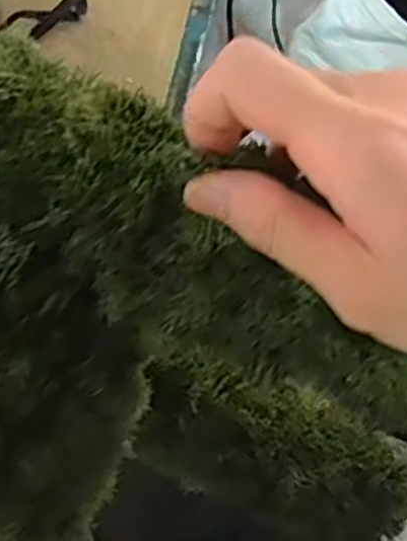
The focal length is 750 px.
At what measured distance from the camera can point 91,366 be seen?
0.925ft

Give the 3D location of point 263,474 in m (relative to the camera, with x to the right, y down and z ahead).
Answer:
(0.030, 0.102, 0.386)

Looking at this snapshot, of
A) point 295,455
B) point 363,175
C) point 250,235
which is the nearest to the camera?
point 363,175

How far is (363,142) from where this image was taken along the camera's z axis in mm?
197

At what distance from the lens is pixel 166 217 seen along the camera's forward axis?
0.25 metres

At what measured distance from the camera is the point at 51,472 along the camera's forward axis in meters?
0.27

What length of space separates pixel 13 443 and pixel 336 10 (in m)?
0.46

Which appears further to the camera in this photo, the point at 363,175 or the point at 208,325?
the point at 208,325

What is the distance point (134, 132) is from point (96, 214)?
0.03 metres

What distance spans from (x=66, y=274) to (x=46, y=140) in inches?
1.86

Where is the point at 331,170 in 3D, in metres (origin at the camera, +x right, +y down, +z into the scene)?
(0.035, -0.027, 0.202)

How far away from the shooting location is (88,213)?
0.826ft

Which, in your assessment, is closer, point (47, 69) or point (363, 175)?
point (363, 175)

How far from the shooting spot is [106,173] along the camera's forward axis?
24.9cm

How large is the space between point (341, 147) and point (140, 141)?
8.7 cm

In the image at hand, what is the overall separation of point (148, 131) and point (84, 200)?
1.42 inches

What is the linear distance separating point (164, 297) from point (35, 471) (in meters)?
0.07

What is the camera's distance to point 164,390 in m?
0.38

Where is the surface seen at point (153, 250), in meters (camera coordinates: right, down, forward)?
(-0.017, -0.007, 0.255)

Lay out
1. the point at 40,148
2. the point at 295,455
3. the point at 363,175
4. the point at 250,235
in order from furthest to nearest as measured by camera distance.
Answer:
the point at 295,455, the point at 40,148, the point at 250,235, the point at 363,175

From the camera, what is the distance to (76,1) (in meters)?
0.56

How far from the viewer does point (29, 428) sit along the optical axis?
0.862ft
